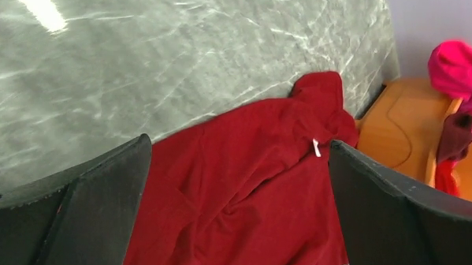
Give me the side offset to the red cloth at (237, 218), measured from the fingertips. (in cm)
That's 1.4 cm left.

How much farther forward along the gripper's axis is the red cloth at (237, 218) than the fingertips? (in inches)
2.9 in ahead.

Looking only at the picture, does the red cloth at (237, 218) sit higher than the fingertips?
No.

